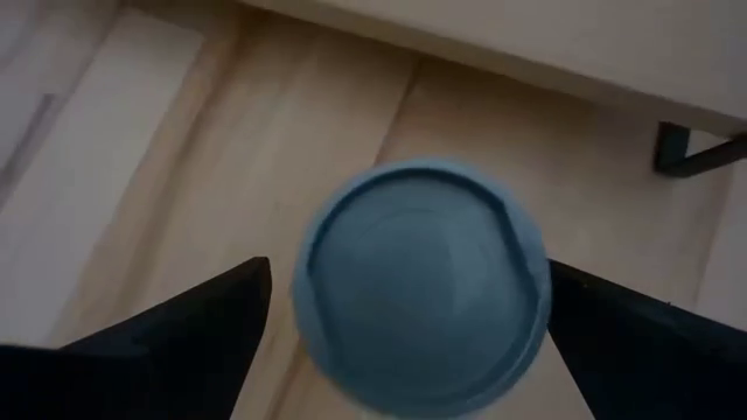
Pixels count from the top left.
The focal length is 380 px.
(1) Robot, how far are your fingertips from the low teal can at (421, 275)?
Solution: 1 centimetre
